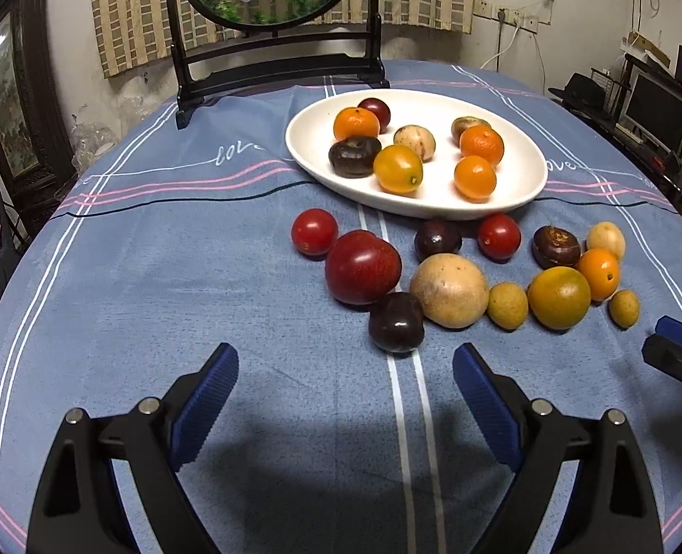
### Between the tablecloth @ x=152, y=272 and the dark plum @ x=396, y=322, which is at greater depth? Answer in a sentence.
Looking at the tablecloth @ x=152, y=272 and the dark plum @ x=396, y=322, the one further back is the tablecloth.

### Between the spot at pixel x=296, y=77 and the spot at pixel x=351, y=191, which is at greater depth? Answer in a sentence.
Looking at the spot at pixel x=296, y=77 and the spot at pixel x=351, y=191, the one further back is the spot at pixel x=296, y=77.

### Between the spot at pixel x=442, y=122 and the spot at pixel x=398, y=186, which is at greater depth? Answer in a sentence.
Looking at the spot at pixel x=442, y=122 and the spot at pixel x=398, y=186, the one further back is the spot at pixel x=442, y=122.

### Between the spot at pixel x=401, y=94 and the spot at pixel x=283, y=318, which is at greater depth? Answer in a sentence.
Looking at the spot at pixel x=401, y=94 and the spot at pixel x=283, y=318, the one further back is the spot at pixel x=401, y=94.

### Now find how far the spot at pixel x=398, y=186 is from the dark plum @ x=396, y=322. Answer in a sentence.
The segment joining the dark plum @ x=396, y=322 and the spot at pixel x=398, y=186 has a length of 112 millimeters.

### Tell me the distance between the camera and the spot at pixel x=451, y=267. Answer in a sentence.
From the lens, the spot at pixel x=451, y=267 is about 149 millimeters away.

